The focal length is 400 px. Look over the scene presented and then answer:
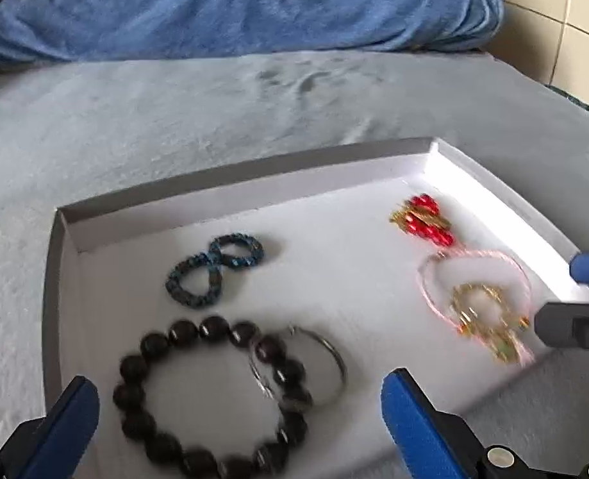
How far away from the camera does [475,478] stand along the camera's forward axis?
2.50 inches

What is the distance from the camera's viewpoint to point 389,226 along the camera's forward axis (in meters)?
0.266

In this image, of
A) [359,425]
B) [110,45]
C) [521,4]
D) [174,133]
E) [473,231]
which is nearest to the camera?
[359,425]

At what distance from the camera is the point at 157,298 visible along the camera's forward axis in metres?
0.202

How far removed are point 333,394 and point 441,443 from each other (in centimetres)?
9.6

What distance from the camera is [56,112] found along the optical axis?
0.415 meters

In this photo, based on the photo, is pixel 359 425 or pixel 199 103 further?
pixel 199 103

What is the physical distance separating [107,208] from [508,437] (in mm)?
254

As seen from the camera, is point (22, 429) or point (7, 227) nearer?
point (22, 429)

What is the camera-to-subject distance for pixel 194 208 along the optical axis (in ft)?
0.812

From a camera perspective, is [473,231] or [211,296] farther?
[473,231]

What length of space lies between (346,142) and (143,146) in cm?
19.2

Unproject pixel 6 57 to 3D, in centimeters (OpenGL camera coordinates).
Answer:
(-54.5, 37.9, -56.2)

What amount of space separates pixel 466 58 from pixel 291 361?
0.896 metres

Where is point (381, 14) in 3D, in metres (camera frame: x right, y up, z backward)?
(0.198, 0.480, -0.734)

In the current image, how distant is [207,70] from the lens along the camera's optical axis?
568 millimetres

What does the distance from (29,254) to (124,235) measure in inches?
2.79

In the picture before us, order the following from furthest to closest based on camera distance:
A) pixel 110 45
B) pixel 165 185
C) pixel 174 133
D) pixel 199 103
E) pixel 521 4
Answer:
1. pixel 521 4
2. pixel 110 45
3. pixel 199 103
4. pixel 174 133
5. pixel 165 185

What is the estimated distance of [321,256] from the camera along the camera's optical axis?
238mm

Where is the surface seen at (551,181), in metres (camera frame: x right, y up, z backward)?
(0.286, 0.069, -0.367)

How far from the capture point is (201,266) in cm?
22.2

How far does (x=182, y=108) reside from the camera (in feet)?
1.360

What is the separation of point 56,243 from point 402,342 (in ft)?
0.630
